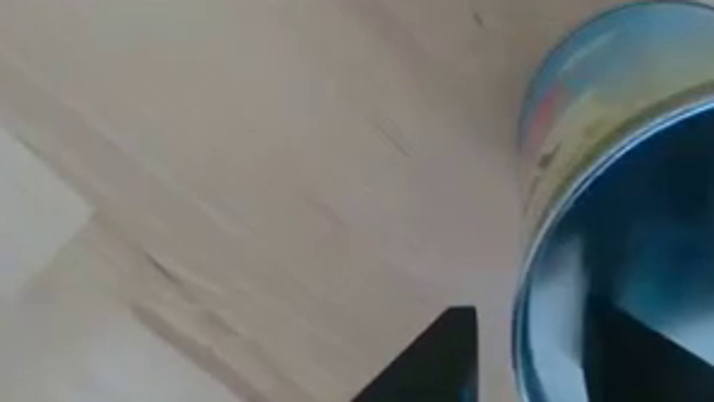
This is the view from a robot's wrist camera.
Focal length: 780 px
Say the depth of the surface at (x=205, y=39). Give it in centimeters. 19.1 centimeters
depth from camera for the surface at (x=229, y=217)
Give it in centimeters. 20.7 centimeters
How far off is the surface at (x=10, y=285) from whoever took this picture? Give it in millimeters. 227 millimeters
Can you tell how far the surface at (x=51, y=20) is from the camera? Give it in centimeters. 19.7 centimeters
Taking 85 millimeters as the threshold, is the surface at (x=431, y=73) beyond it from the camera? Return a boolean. true
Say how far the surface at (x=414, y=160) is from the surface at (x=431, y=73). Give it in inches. 0.9 inches
